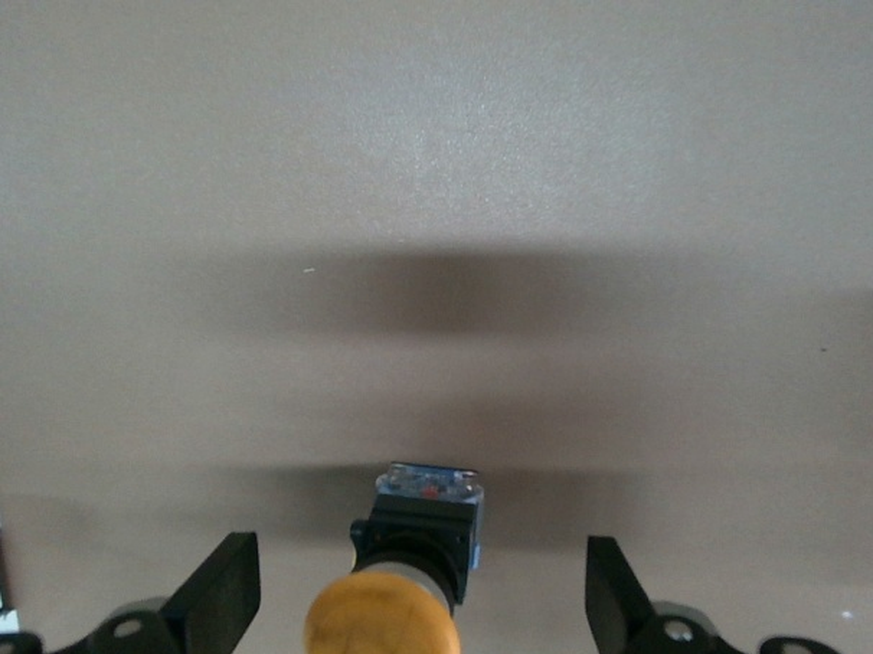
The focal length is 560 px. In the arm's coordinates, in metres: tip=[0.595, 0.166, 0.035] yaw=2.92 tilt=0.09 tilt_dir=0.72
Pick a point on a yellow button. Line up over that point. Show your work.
Yellow button: pixel (388, 621)
Where the gripper would land: (427, 550)
Error right in the picture ≈ -0.005 m
Error up in the picture ≈ 0.004 m
Picture right, in the arm's axes = (cos(yaw), sin(yaw)) = (cos(2.92), sin(2.92)) = (-0.976, 0.220)
Picture up, in the arm's axes = (-sin(yaw), cos(yaw)) = (-0.220, -0.976)
Move = error right × picture right + error up × picture up = -0.005 × (-0.976, 0.220) + 0.004 × (-0.220, -0.976) = (0.004, -0.005) m
New position = tip + move = (0.595, 0.166) + (0.004, -0.005) = (0.599, 0.161) m
Distance to move = √(0.004² + (-0.005)²) = 0.006 m
Already lined up (within 0.02 m)? 0.006 < 0.02, so yes
